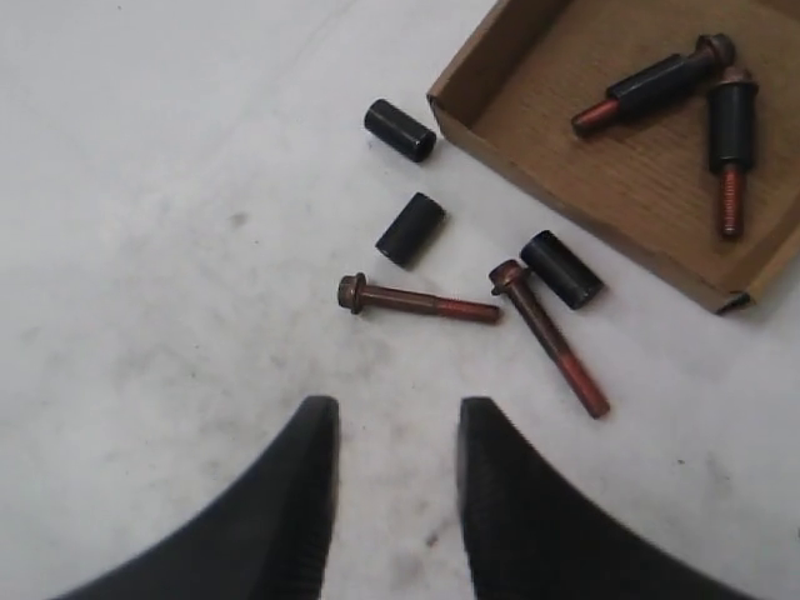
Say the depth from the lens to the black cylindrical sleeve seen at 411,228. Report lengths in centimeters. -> The camera sees the black cylindrical sleeve seen at 411,228 at a depth of 28.1 centimeters.
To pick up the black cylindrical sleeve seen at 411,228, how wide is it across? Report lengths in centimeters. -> Side to side, the width of the black cylindrical sleeve seen at 411,228 is about 1.9 centimeters.
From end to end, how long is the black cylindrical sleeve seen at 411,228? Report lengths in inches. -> The longest visible dimension of the black cylindrical sleeve seen at 411,228 is 1.3 inches.
